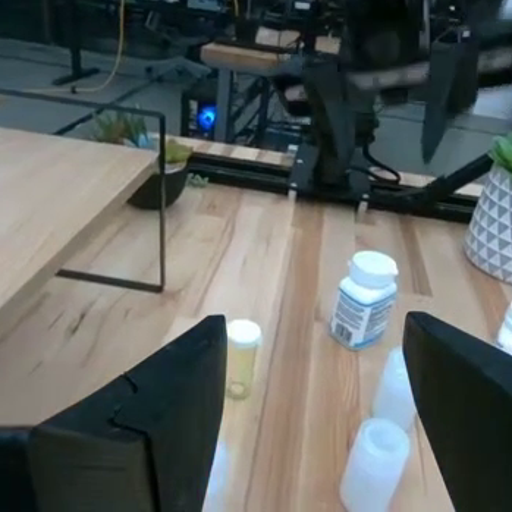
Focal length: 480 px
> Suppose the small yellow bottle at (242, 327) stays put and the white medicine bottle at (370, 283) is blown away from it. Would the white medicine bottle at (370, 283) drift to the right in the photo?
A. yes B. no
A. yes
> From the camera's view, is the claim 'the small yellow bottle at (242, 327) is not left of the white medicine bottle at (370, 283)' mistaken?
A. yes B. no
A. yes
